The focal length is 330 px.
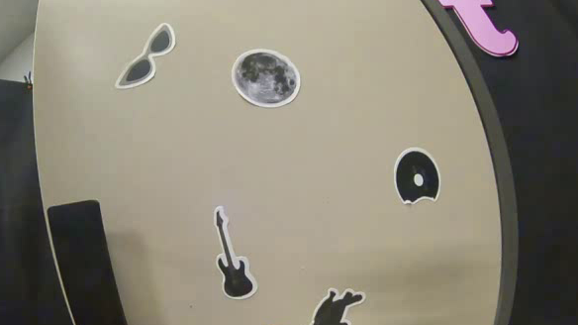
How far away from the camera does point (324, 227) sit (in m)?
0.182

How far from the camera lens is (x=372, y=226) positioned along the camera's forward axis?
183 mm

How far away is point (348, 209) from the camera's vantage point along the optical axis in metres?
0.184

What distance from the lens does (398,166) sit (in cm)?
18.9

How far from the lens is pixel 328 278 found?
17.6 cm

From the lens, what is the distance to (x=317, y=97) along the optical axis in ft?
0.639

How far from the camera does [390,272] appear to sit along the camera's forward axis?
0.584 ft
